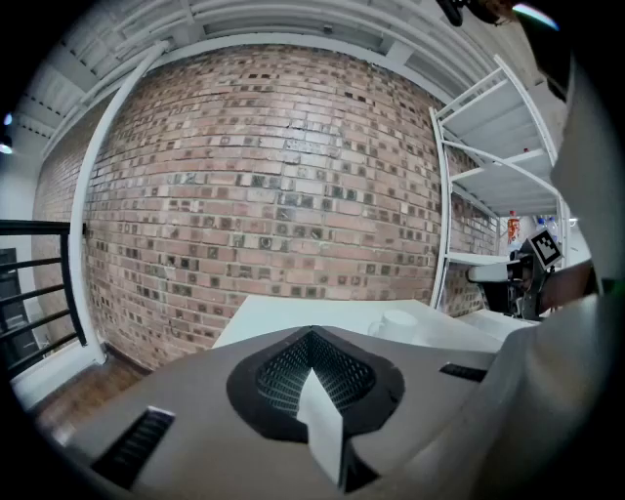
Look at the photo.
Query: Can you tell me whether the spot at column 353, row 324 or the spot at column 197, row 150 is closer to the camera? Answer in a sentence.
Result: Depth-wise, of the spot at column 353, row 324 and the spot at column 197, row 150, the nearer is the spot at column 353, row 324.
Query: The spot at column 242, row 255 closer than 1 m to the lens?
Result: yep
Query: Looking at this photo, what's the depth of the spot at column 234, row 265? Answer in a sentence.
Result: The camera's distance to the spot at column 234, row 265 comes out to 0.54 m.
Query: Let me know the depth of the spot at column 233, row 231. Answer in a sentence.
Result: From the lens, the spot at column 233, row 231 is about 0.54 m away.
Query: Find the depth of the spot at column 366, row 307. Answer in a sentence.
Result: The range from the camera to the spot at column 366, row 307 is 0.56 m.
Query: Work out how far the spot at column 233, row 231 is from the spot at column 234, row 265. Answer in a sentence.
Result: distance from the spot at column 233, row 231 to the spot at column 234, row 265 is roughly 0.13 m
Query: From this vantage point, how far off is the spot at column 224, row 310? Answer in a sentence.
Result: From where the picture was taken, the spot at column 224, row 310 is about 0.54 m away.
